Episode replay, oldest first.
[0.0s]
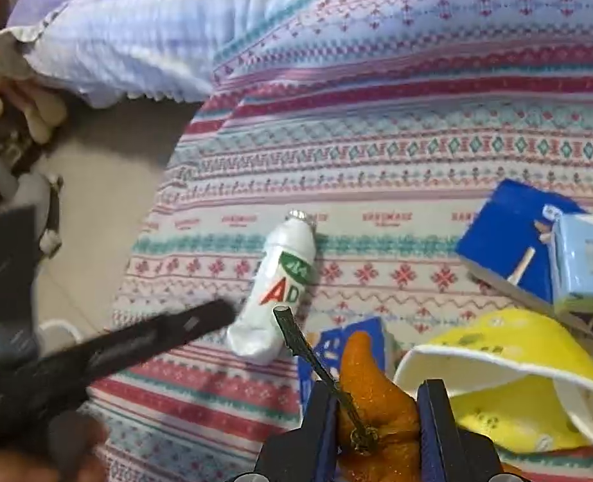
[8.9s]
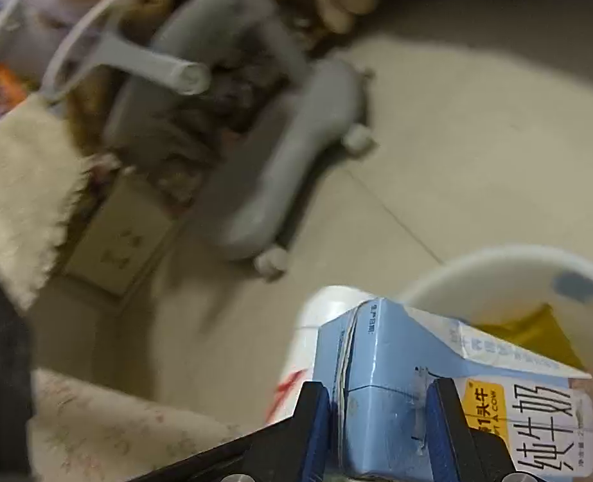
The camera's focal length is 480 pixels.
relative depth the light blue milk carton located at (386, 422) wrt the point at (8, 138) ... -0.926 meters
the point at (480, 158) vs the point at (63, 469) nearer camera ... the point at (63, 469)
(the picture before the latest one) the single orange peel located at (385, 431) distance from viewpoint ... 0.091 meters
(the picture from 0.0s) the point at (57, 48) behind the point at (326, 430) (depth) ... 1.004 meters
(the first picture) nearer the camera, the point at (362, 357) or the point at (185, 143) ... the point at (362, 357)
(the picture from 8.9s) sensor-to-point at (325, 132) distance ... 1.040 meters
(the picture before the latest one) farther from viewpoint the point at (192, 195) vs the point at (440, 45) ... the point at (192, 195)
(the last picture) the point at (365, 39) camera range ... 1.390 meters
